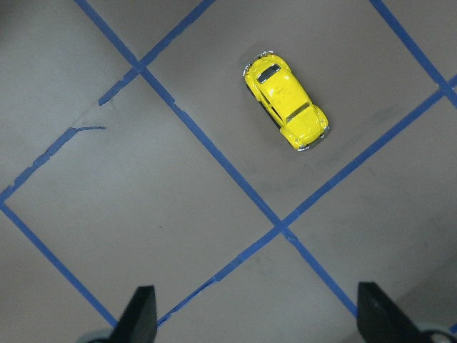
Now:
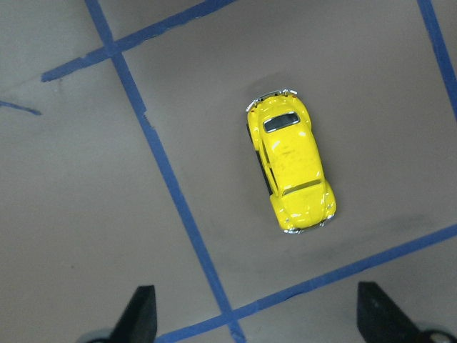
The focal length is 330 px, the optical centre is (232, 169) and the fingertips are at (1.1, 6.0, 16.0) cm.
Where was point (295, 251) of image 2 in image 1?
[311, 163]
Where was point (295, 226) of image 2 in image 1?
[304, 143]
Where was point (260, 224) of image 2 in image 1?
[279, 152]
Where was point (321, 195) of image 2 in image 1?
[314, 114]
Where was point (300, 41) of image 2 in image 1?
[263, 16]
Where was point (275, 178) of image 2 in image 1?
[277, 112]
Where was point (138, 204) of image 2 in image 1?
[190, 167]
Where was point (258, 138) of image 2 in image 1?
[257, 91]
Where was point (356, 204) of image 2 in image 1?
[342, 114]
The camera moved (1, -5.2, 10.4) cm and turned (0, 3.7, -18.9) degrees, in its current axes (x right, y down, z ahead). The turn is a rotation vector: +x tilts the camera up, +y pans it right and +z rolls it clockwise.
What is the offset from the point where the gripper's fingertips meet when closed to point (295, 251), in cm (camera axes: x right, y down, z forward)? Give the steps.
Match in image 1: (311, 163)
Lens distortion: small
Without the rotation = (311, 163) rotated by (0, -3.7, 18.9) degrees = (287, 185)
Parallax in y = 185 - 251 = -66 px
Pixels from centre = 185 - 169 = 16 px
Depth = (focal length × move down - pixels from centre × move ahead) / parallax = (330 × (-5.2) - 16 × 10.4) / (-66) = (-1716 - 166.4) / (-66) = -1882.4 / (-66) = 28.5 cm
Right of the camera = (x - centre x) × depth / focal length = (295 - 232) × 28.5 / 330 = 5.4 cm
Down from the camera = (y - centre y) × depth / focal length = (251 - 169) × 28.5 / 330 = 7.1 cm
Offset = (right, down, depth) - fingertips = (5.4, 7.1, 28.5) - (1.1, 6.0, 16.0) = (4.3, 1.1, 12.5) cm
Would closing now pinch that exact spot? no
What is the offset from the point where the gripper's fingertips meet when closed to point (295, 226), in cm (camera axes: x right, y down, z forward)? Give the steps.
Match in image 1: (304, 143)
Lens distortion: small
Without the rotation = (304, 143) rotated by (0, -3.7, 18.9) degrees = (287, 164)
Parallax in y = 164 - 226 = -62 px
Pixels from centre = 164 - 169 = -5 px
Depth = (focal length × move down - pixels from centre × move ahead) / parallax = (330 × (-5.2) - (-5) × 10.4) / (-62) = (-1716 - (-52)) / (-62) = -1664 / (-62) = 26.8 cm
Right of the camera = (x - centre x) × depth / focal length = (295 - 232) × 26.8 / 330 = 5.1 cm
Down from the camera = (y - centre y) × depth / focal length = (226 - 169) × 26.8 / 330 = 4.6 cm
Offset = (right, down, depth) - fingertips = (5.1, 4.6, 26.8) - (1.1, 6.0, 16.0) = (4.0, -1.4, 10.8) cm
Would closing now pinch that exact spot? no
